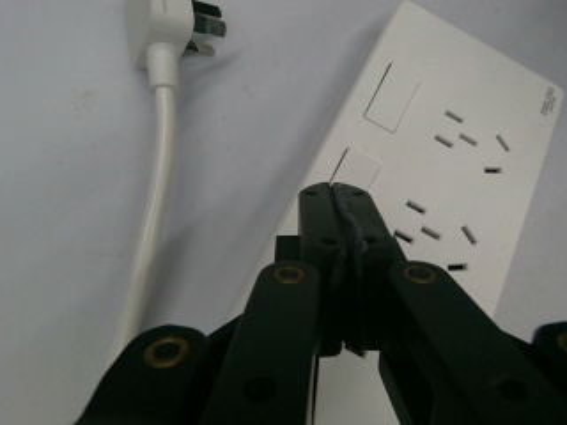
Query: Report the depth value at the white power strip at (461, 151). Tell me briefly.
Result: Around 0.152 m.
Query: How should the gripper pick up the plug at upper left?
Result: Grip it by the white plastic body rather than pulling on the cord or squeezing the prongs.
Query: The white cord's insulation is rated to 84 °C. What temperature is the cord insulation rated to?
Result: 84 °C
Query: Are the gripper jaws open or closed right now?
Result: Closed, or nearly so
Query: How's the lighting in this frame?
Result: It's dim and flat with a greyish cast, and the black gripper shows little detail.
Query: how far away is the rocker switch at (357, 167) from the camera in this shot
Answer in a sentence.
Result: Its depth is about 0.143 m.
